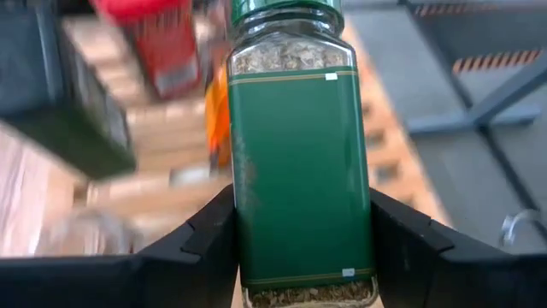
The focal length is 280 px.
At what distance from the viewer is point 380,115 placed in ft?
0.73

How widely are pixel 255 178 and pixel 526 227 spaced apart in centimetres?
157.7

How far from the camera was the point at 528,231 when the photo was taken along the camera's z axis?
1166 mm

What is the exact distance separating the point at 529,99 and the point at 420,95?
610 mm

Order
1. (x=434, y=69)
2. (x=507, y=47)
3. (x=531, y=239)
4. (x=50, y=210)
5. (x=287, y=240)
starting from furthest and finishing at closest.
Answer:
(x=507, y=47), (x=434, y=69), (x=531, y=239), (x=50, y=210), (x=287, y=240)

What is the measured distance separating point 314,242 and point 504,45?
2140 mm

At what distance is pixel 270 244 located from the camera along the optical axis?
8.1cm

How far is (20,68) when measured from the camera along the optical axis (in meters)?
0.11

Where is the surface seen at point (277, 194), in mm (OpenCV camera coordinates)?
(2, 12, 82)

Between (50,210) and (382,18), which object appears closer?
(50,210)

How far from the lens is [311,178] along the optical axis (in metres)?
0.08

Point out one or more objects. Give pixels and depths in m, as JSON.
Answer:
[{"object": "green-labelled spice jar", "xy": [301, 162], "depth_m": 0.082}]

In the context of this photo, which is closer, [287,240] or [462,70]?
[287,240]

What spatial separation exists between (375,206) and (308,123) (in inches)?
1.31

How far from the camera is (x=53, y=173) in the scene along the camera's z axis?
18.0 centimetres

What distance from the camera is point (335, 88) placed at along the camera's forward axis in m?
0.08

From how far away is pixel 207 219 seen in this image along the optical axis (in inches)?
2.94

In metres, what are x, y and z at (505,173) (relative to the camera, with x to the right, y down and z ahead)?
(1.083, 0.090, 1.268)
